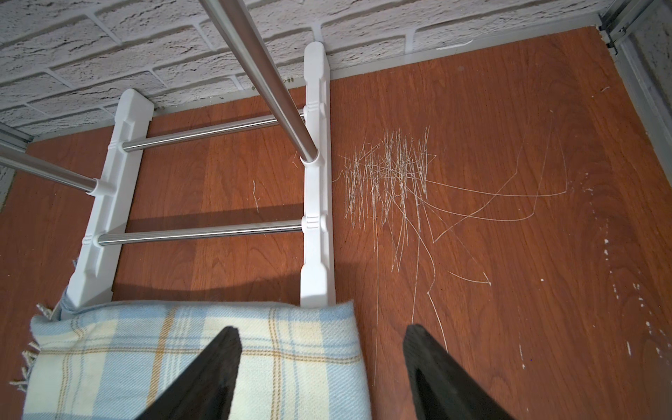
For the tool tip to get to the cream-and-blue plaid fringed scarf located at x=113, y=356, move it 12 in to the left, 9 in down and 5 in forward.
